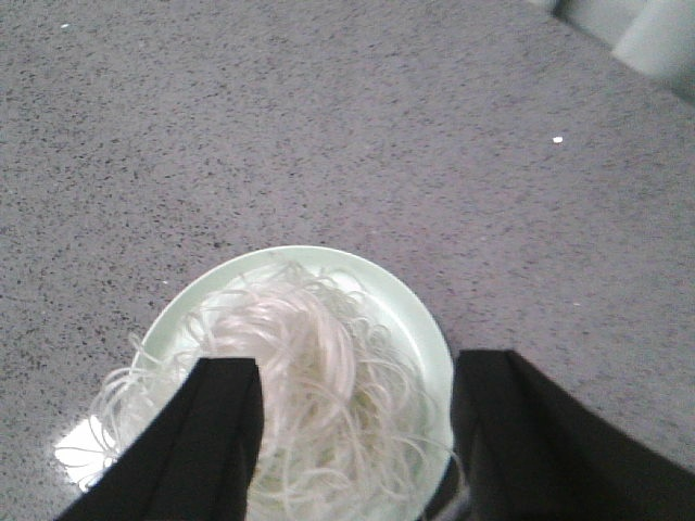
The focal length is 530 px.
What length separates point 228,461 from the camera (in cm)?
8.1

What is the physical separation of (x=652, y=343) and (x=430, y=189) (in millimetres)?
170

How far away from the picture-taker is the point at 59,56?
0.422 m

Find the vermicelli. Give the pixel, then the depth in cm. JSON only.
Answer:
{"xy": [316, 368], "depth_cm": 25.0}

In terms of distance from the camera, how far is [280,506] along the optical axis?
261 mm

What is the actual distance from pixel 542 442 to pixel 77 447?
0.291m

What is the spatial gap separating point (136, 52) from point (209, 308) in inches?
9.06

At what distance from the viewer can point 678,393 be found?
32.2 centimetres

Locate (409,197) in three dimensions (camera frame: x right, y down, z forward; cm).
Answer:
(4.6, -3.6, 37.5)

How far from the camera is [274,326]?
266 millimetres

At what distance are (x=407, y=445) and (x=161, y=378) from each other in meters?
0.136

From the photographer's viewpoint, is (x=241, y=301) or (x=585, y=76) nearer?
(x=241, y=301)

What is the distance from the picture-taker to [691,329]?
34.0 centimetres

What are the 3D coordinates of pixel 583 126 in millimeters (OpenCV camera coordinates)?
(181, -92, 407)

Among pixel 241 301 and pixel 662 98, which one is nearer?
pixel 241 301

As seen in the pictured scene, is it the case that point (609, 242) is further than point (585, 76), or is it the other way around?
point (585, 76)

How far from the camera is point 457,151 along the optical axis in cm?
39.4

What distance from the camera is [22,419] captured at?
305 millimetres
